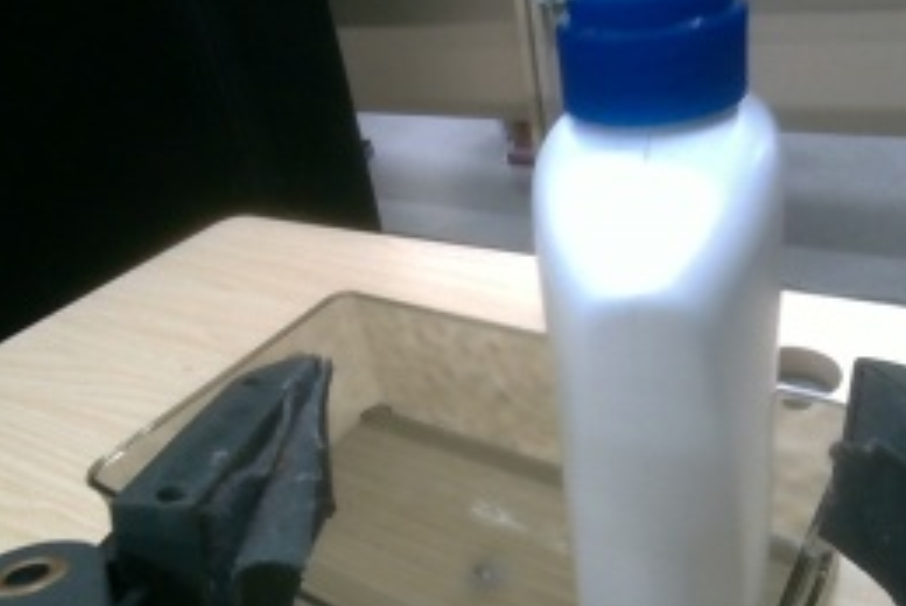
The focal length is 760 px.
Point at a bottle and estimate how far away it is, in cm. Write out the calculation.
Pixel: (655, 166)
Endpoints: (554, 350), (774, 350)
Size in the image = 774 - 554 = 220 px
True size ≈ 4.1 cm
Distance = focal length · true size / size in the image = 760 · 4.1 / 220 = 14.2 cm
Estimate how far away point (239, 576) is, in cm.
7.2
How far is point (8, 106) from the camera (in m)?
1.235
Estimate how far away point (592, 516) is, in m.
0.166
